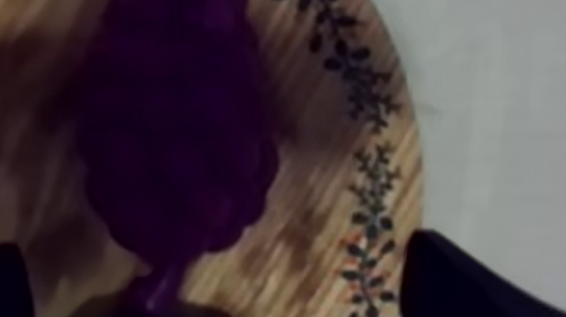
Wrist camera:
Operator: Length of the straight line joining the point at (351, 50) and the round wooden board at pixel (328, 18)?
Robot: Roughly 15 millimetres.
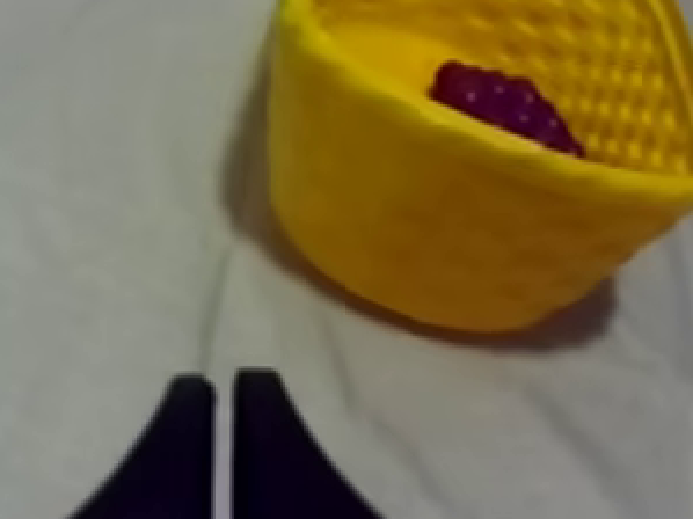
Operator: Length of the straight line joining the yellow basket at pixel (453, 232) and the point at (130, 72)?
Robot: Roughly 179 millimetres.
